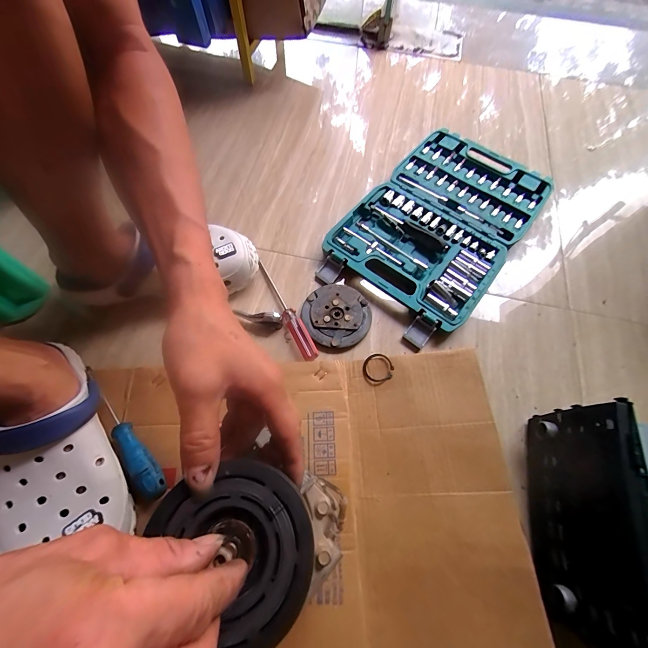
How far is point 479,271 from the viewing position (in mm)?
459

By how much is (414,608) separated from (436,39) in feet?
3.431

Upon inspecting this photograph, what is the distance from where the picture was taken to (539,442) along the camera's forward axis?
0.364 meters

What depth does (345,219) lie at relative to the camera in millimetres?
497

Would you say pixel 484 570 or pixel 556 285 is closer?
pixel 484 570

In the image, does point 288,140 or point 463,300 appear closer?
point 463,300

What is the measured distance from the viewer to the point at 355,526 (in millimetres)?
343

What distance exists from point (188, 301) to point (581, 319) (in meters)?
0.555

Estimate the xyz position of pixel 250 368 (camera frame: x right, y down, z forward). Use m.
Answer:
(-0.050, 0.030, 0.208)

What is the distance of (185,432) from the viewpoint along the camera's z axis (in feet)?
0.618

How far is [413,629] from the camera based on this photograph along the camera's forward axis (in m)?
0.300

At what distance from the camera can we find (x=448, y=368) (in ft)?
1.262

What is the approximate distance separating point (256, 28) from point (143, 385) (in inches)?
27.53

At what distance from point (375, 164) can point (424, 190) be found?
0.413 ft

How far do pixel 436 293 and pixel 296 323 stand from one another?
0.205m

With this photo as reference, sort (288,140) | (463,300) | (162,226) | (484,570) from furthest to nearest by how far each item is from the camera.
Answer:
1. (288,140)
2. (463,300)
3. (484,570)
4. (162,226)

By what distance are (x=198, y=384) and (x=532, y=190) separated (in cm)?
58.9

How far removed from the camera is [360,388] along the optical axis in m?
0.402

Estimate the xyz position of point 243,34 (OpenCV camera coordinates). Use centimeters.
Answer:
(-15.5, -56.0, 59.5)

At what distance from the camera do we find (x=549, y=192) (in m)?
0.486

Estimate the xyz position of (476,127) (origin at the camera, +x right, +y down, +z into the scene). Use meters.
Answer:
(0.303, -0.390, 0.610)

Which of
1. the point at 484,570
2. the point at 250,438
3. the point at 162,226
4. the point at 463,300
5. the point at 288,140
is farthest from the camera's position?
the point at 288,140

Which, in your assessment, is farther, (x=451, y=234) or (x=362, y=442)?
(x=451, y=234)
